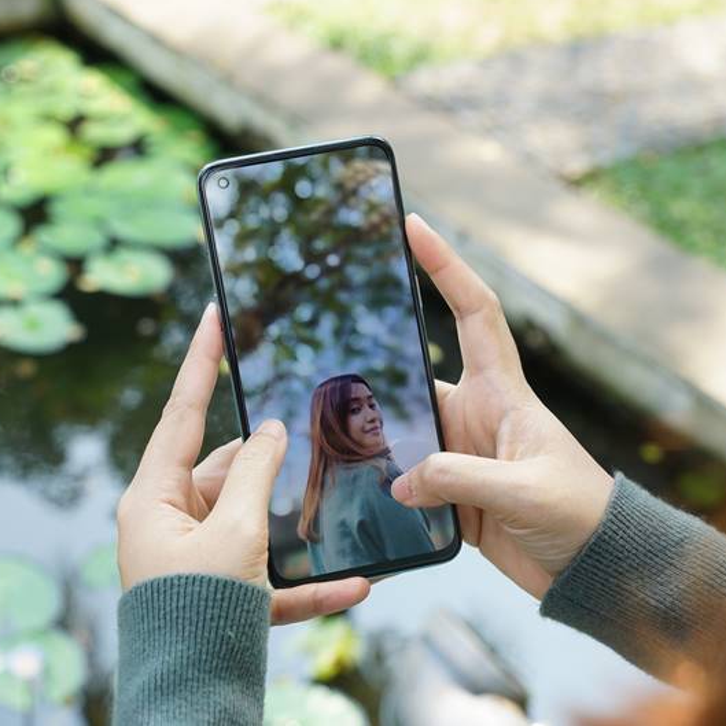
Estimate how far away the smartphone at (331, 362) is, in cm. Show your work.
Edges: (292, 149), (366, 578)
Real size parallel to the image plane ≈ 16.1 cm
Apparent size = sqrt((366 - 292)^2 + (578 - 149)^2) = 435 px
Focal length ≈ 1530 px
Distance from the camera = focal length * real size / apparent size = 1530 * 16.1 / 435 = 56.6 cm
